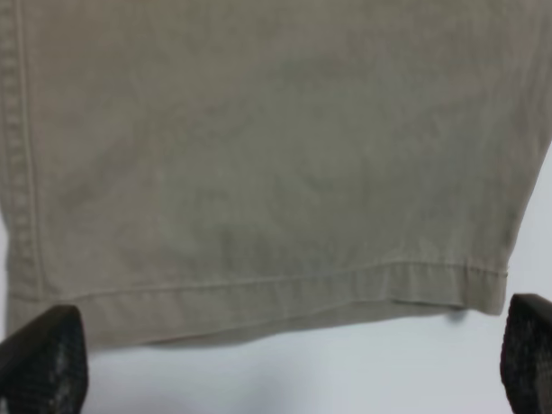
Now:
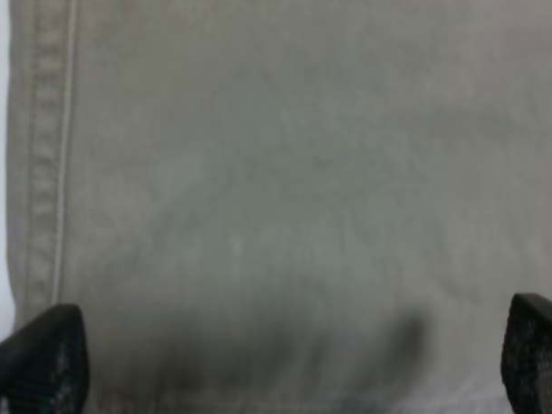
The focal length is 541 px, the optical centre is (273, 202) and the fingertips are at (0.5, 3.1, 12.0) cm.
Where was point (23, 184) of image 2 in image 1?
[2, 144]
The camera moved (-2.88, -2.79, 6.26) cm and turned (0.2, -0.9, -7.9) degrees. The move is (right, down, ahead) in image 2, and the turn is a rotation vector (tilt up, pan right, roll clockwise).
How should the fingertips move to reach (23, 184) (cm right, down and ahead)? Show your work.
Same point in image 1: (2, 144)
Lens distortion: small
Without the rotation = (2, 144) rotated by (-0.2, 0.9, 7.9) degrees = (23, 111)
Disparity in y = 111 - 184 = -73 px
Pixels from centre = 111 - 202 = -91 px
Depth = (focal length · move down - pixels from centre · move ahead) / disparity = (541 · (-2.79) - (-91) · 6.26) / (-73) = (-1509.39 - (-569.66)) / (-73) = -939.73 / (-73) = 12.9 cm
Right of the camera = (x - centre x) · depth / focal length = (23 - 273) · 12.9 / 541 = -6.0 cm
Down from the camera = (y - centre y) · depth / focal length = (184 - 202) · 12.9 / 541 = -0.4 cm
Offset = (right, down, depth) - fingertips = (-6.0, -0.4, 12.9) - (0.5, 3.1, 12.0) = (-6.5, -3.5, 0.9) cm
Is that point where the fingertips would close? no
